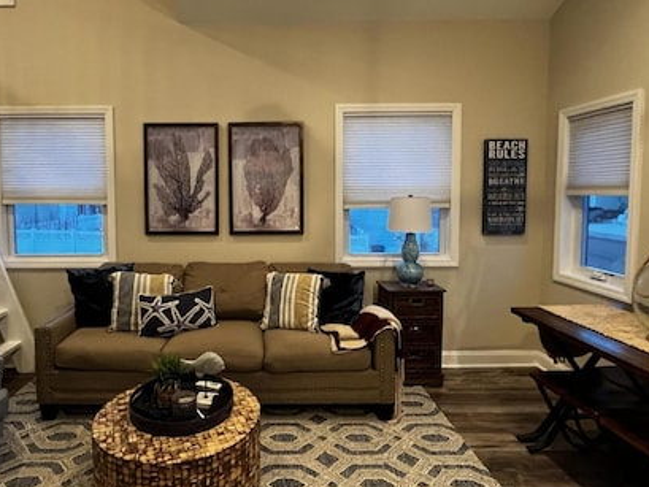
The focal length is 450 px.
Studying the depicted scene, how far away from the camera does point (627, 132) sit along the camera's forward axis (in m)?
3.28

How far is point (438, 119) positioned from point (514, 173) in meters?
0.78

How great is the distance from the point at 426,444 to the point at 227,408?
53.0 inches

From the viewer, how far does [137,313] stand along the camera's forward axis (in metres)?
3.08

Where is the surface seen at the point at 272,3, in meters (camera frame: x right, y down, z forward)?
(-0.43, -1.92, 3.45)

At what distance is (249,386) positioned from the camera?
2953 millimetres

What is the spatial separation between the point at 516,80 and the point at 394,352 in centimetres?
254

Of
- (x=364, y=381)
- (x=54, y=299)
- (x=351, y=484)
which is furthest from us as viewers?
(x=54, y=299)

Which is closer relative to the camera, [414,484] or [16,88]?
[414,484]

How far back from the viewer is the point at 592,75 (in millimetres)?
3498

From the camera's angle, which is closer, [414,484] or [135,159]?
[414,484]

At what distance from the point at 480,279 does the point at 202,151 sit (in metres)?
2.62

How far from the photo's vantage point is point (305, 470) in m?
2.50

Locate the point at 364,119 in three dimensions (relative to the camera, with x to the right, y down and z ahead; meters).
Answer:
(0.32, -1.06, 3.86)

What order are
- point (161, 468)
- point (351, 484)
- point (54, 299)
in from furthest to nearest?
point (54, 299) > point (351, 484) > point (161, 468)

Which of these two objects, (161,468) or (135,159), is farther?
(135,159)

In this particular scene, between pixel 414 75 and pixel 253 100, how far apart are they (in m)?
1.37

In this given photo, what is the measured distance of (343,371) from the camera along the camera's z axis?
3027 millimetres

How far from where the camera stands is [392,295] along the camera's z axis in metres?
3.55

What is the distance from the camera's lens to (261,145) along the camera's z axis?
3.69 m

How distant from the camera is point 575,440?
3051mm

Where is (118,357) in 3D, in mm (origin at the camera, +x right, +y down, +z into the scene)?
(-1334, 733, 2778)

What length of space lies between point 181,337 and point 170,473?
1.32 meters
